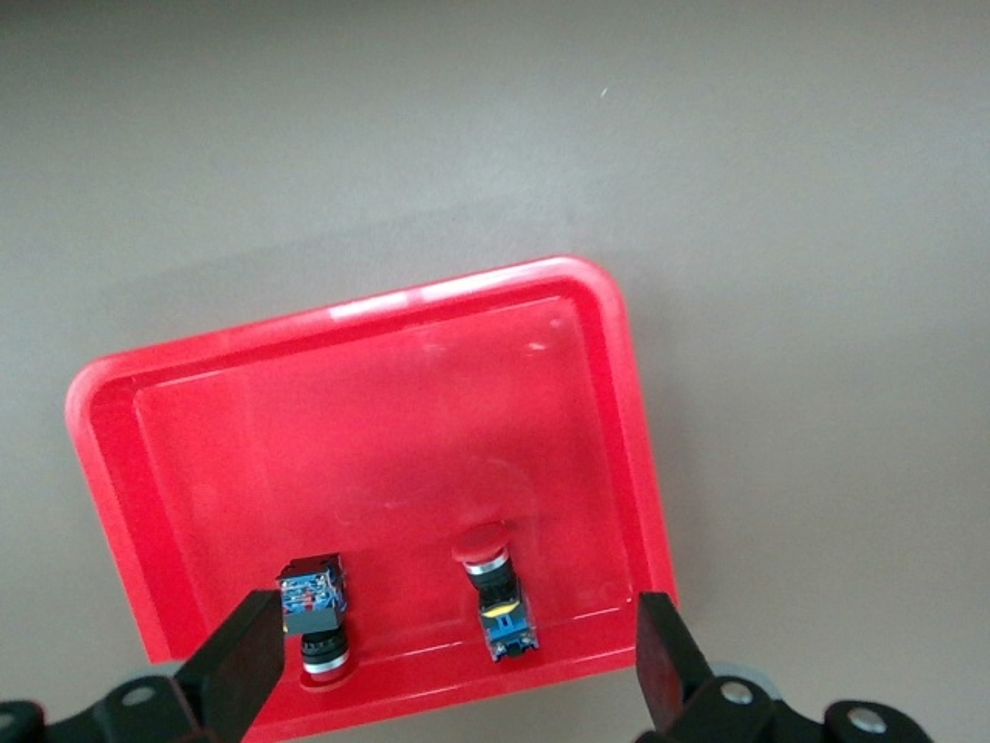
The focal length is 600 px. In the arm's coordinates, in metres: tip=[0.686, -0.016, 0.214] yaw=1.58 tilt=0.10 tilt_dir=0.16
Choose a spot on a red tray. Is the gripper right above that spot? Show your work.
Red tray: at (372, 417)
Spot straight below the gripper: (478, 413)
Offset right in the image ≈ -0.067 m
Offset up in the image ≈ -0.001 m
Image right, in the arm's axes = (cos(yaw), sin(yaw)) = (cos(1.58), sin(1.58)) = (-0.009, 1.000)
Image up, in the arm's axes = (-sin(yaw), cos(yaw)) = (-1.000, -0.009)
Move = offset right × image right + offset up × image up = -0.067 × (-0.009, 1.000) + (-0.001) × (-1.000, -0.009) = (0.002, -0.067) m
Goal = tip + move = (0.686, -0.016) + (0.002, -0.067) = (0.688, -0.083) m
Length of the move = √(0.002² + (-0.067)²) = 0.067 m
Lined up (within 0.02 m)? 0.067 ≥ 0.02, so no
